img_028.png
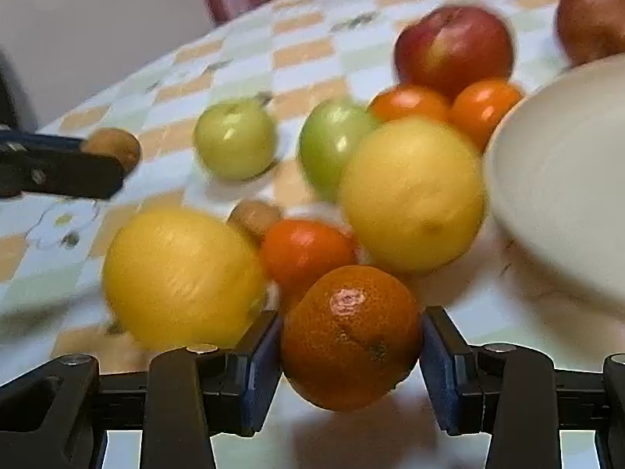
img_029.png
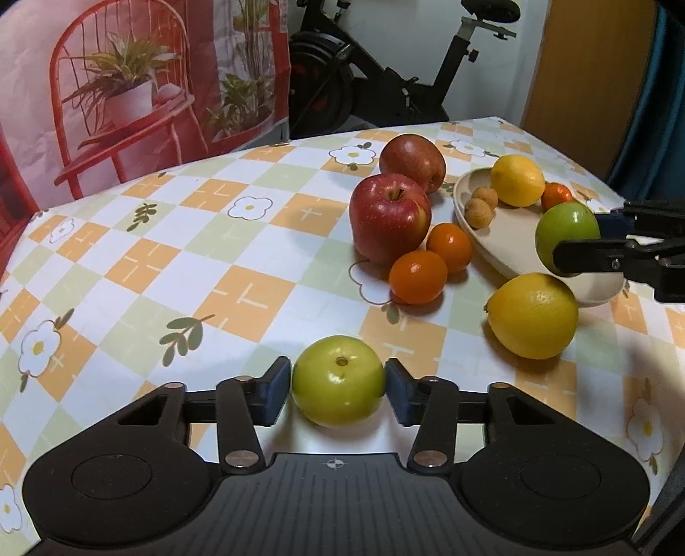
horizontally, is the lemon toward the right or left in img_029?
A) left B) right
B

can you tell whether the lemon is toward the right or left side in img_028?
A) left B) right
B

